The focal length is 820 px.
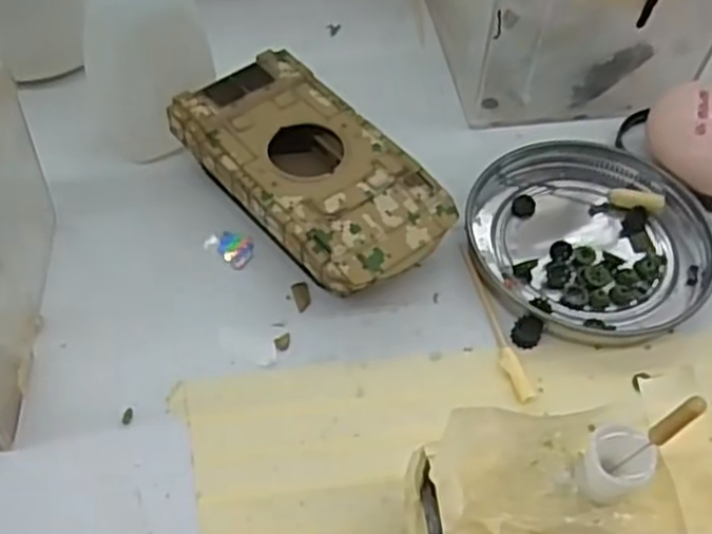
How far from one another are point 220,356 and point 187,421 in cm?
2.3

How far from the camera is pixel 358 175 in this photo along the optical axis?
0.845ft

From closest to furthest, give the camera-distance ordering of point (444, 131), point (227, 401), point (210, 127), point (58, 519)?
point (58, 519) → point (227, 401) → point (210, 127) → point (444, 131)

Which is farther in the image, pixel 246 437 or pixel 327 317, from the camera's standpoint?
pixel 327 317

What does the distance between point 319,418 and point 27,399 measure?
0.084 m

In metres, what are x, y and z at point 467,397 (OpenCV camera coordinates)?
(0.033, 0.038, 0.240)

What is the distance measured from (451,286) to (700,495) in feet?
0.323

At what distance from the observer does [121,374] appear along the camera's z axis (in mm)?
239

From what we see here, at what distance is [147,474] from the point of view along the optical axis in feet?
0.725

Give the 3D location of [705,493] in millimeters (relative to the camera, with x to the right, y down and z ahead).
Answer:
(80, 52, 190)

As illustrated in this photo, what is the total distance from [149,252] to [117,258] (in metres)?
0.010

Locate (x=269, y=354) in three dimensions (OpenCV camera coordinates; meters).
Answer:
(-0.026, 0.026, 0.245)

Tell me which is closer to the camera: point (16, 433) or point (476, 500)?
point (476, 500)

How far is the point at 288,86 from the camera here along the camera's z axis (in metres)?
0.281

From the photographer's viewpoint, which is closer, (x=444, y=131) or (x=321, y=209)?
(x=321, y=209)

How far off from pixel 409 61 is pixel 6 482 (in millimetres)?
214

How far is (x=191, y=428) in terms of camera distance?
229 mm

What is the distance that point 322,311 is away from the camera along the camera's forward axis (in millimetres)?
255

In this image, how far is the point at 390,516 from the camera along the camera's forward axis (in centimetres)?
21.8

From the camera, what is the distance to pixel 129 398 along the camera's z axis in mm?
233

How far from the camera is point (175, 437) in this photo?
0.228 m

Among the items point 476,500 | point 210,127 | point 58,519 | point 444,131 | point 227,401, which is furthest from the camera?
point 444,131

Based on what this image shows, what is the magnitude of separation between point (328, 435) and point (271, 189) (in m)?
0.077
